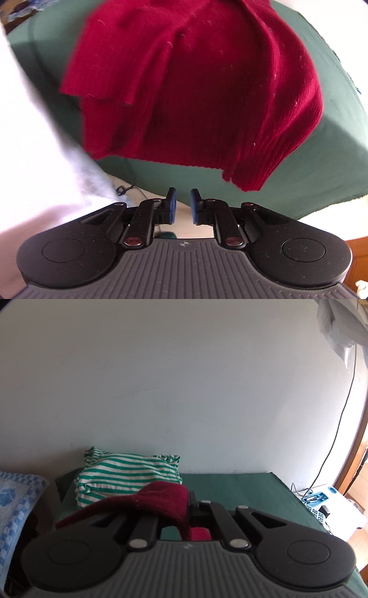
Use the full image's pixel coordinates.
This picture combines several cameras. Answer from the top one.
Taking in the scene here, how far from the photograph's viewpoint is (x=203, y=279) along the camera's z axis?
38mm

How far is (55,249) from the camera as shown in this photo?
1.63 inches

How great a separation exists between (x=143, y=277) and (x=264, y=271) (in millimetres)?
36

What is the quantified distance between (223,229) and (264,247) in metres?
0.019

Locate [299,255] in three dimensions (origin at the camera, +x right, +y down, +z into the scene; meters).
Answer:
(0.039, 0.036, 0.042)

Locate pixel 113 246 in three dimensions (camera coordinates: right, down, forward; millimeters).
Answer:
(-26, 33, 50)

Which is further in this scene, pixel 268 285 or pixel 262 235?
pixel 262 235

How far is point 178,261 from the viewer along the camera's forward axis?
4.6cm

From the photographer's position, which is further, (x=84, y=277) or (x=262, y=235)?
(x=262, y=235)

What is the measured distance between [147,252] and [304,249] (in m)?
0.057

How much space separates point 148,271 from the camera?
0.041 meters

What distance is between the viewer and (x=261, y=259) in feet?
0.146

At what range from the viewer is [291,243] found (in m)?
0.049

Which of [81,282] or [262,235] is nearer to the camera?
[81,282]

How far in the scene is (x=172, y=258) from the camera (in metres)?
0.047

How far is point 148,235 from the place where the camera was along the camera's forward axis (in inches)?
2.39
